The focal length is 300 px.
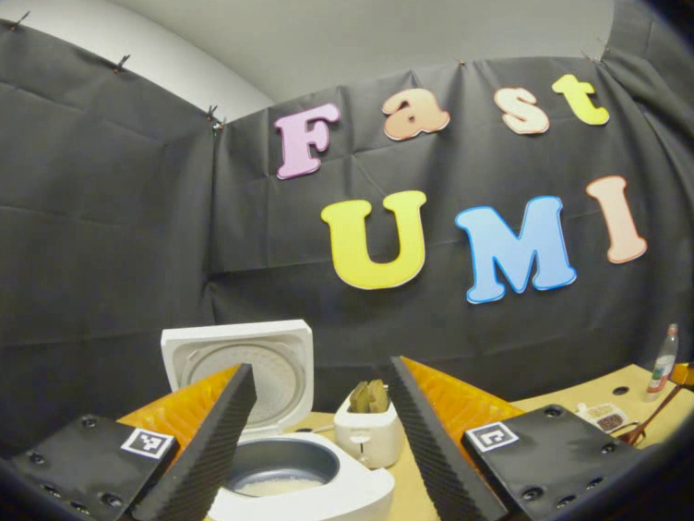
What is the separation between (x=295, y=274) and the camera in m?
1.022

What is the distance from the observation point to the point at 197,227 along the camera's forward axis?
112.8 centimetres

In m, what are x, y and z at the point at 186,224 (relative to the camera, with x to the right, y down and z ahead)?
(-0.657, -0.161, 1.075)

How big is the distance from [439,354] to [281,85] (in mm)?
3301

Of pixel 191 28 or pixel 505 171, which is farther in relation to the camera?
pixel 191 28

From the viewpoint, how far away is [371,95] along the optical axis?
1017mm

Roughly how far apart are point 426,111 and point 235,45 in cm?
252.5

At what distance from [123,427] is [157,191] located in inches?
45.12

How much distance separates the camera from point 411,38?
183.2 cm

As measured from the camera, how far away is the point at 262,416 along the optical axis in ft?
1.542

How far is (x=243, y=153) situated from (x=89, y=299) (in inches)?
37.62

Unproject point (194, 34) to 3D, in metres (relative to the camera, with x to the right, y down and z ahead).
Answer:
(-1.416, -2.463, 1.735)

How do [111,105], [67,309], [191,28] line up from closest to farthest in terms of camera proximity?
[67,309]
[111,105]
[191,28]

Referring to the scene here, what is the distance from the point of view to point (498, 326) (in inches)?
30.06

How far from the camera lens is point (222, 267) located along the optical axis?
1.139 metres

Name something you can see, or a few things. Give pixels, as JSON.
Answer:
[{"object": "white rice cooker", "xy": [300, 501]}]

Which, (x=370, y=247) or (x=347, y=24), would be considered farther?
(x=347, y=24)

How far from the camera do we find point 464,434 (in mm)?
81
